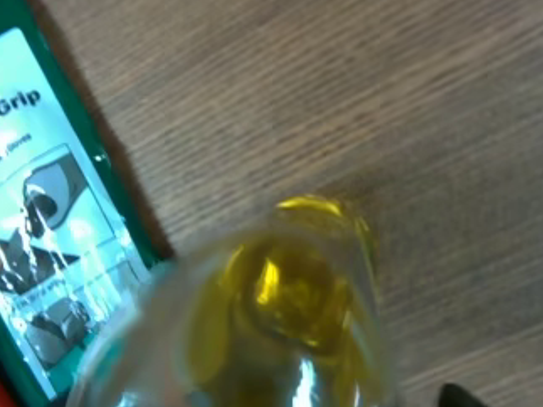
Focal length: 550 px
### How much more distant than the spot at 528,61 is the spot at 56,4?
Around 0.028 meters deeper.

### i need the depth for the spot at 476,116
0.180 meters, roughly.

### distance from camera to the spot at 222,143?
Close to 0.196 meters.

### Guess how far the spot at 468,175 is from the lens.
Maybe 0.182 meters.

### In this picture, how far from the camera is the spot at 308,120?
About 0.190 meters.

